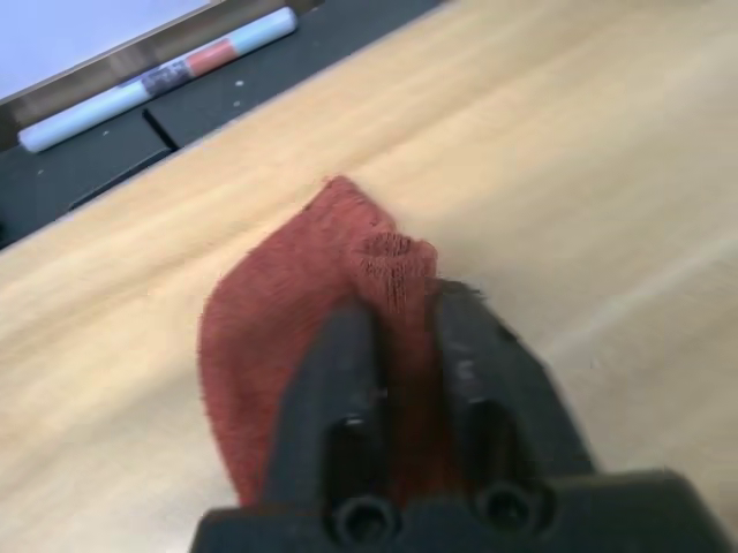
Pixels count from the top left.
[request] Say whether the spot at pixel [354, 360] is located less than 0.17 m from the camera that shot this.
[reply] yes
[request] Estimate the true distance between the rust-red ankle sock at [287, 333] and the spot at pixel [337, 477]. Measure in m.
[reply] 0.047
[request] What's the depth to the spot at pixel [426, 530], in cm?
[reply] 5.4
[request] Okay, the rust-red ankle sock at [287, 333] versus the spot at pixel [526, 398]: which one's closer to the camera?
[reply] spot at pixel [526, 398]
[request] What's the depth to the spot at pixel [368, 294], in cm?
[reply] 8.9
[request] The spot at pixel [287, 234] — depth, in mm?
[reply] 124
